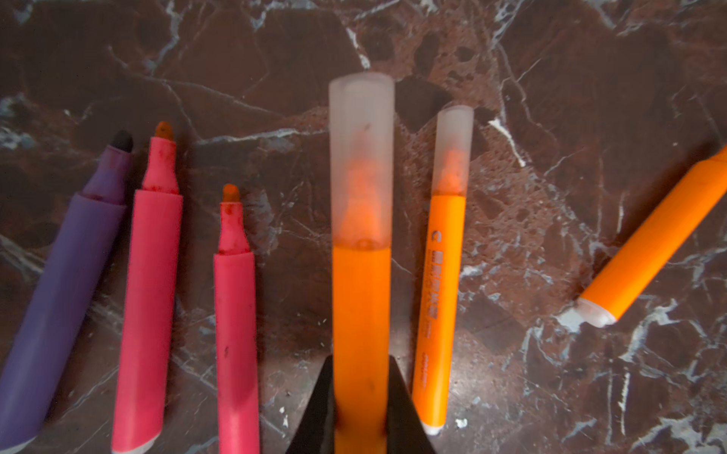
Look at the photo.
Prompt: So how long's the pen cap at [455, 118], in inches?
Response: 1.4in

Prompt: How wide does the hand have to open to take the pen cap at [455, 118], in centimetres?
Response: 1.5cm

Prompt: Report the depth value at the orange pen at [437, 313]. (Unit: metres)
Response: 0.110m

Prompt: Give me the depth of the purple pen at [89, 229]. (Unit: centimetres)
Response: 9.5cm

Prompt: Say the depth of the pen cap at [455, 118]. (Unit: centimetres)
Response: 10.9cm

